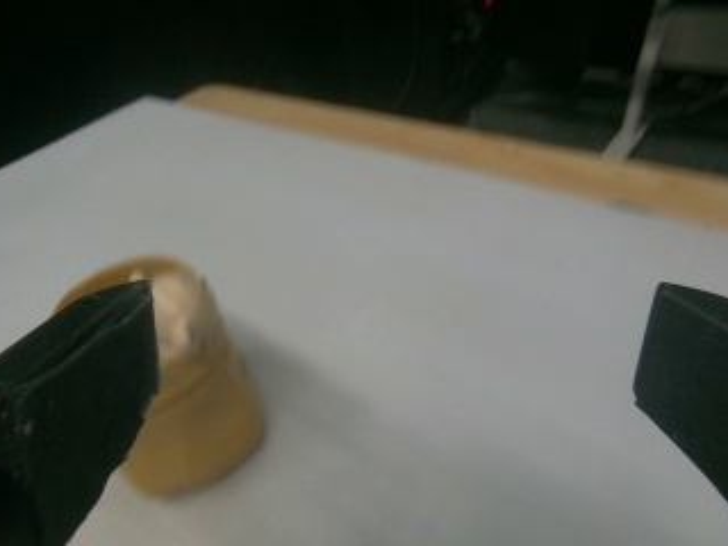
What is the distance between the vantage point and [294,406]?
0.252m

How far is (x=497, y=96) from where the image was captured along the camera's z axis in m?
2.001

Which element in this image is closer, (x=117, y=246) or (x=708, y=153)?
(x=117, y=246)

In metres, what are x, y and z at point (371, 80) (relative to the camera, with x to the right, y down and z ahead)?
(0.023, -0.604, 1.552)

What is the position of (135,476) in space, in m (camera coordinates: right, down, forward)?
(-0.097, 0.086, 0.203)

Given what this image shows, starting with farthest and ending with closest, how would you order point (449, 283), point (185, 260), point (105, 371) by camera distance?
1. point (185, 260)
2. point (449, 283)
3. point (105, 371)

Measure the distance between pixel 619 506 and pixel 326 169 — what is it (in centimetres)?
32.1

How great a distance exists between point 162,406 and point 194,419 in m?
0.016

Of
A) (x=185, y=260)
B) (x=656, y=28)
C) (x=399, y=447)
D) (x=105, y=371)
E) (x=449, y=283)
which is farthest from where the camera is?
(x=656, y=28)

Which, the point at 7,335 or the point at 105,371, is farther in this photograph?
the point at 7,335

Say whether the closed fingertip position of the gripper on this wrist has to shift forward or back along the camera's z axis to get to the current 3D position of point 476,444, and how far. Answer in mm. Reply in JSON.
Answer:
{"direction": "forward", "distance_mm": 115}

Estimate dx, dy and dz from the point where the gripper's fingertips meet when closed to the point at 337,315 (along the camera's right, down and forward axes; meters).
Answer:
(-0.020, 0.017, 0.184)

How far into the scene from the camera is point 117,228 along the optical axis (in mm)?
391

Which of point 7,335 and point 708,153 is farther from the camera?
point 708,153

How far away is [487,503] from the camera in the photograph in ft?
0.682

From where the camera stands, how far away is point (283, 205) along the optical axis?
39.2cm

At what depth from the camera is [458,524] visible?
20.3cm

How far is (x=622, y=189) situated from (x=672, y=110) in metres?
1.640

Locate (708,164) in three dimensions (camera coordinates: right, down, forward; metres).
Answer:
(1.026, -0.322, 1.506)

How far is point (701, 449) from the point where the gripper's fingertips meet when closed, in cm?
6.2

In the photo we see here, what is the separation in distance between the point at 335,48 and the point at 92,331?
158.8 cm

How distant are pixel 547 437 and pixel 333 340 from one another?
0.121 m

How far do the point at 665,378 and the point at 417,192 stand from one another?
0.315 m

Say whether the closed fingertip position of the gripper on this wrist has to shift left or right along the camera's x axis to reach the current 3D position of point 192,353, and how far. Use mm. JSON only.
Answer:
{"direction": "left", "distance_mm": 64}

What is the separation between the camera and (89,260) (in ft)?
1.190

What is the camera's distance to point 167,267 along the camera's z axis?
22.4cm

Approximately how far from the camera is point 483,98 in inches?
78.80
